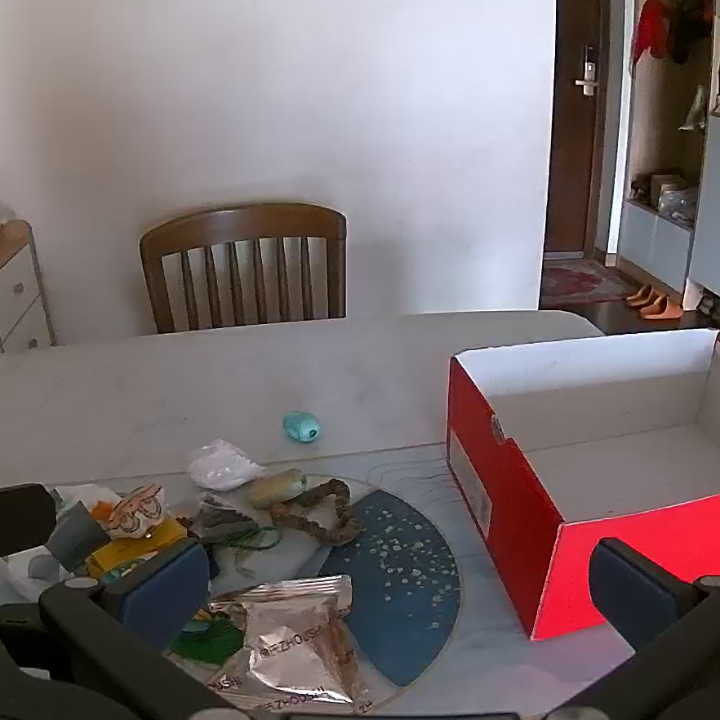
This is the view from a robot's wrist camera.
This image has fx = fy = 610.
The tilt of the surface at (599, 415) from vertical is 5 deg.
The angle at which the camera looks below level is 28 deg.
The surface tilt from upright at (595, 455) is 89 deg.
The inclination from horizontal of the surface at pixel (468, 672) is 0 deg.
